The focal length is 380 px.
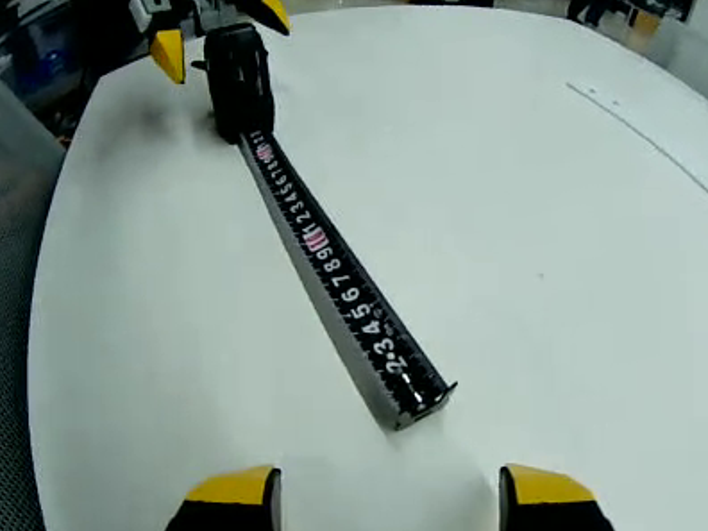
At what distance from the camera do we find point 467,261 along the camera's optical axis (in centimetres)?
19.5

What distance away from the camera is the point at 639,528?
0.321ft

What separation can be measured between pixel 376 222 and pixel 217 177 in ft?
0.390

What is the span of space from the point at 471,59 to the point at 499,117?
16.8 cm

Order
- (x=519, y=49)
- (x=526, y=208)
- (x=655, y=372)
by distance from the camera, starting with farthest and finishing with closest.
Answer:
1. (x=519, y=49)
2. (x=526, y=208)
3. (x=655, y=372)

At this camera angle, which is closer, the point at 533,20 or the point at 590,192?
the point at 590,192

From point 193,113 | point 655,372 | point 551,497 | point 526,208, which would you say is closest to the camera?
point 551,497

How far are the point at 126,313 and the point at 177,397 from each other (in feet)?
0.205

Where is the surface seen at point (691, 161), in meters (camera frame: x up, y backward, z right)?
(0.136, -0.304, 0.392)

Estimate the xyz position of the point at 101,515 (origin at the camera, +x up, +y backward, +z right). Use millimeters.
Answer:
(-103, -109, -114)

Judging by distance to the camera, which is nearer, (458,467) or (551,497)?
(551,497)

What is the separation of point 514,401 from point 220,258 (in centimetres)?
16.4

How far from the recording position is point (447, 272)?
0.191 m

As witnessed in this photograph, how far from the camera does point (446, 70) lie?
1.251 feet

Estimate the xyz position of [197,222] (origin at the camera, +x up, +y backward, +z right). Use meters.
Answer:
(0.027, -0.219, -0.096)

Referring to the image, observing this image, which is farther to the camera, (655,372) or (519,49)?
(519,49)

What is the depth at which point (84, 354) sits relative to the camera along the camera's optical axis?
16.0cm

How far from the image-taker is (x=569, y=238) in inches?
8.20

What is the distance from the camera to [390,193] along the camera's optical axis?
0.759 ft

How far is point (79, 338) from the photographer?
0.545ft

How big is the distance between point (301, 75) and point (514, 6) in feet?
17.309

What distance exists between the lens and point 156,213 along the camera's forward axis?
0.746 ft

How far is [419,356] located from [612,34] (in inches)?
242.90
